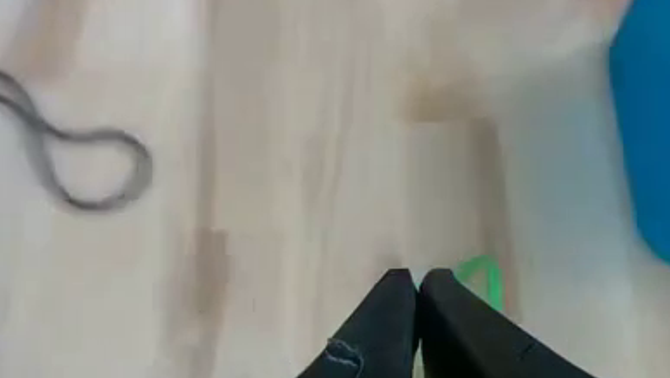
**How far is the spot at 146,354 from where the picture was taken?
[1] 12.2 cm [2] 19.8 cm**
2

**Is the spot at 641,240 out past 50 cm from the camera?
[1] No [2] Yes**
1

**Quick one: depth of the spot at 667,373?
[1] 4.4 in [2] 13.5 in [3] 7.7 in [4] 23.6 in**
3

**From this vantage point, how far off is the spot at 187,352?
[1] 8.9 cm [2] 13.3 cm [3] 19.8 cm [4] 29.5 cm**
3

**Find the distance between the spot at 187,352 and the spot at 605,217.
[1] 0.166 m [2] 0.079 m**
1

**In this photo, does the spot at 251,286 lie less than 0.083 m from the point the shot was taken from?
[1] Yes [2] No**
2

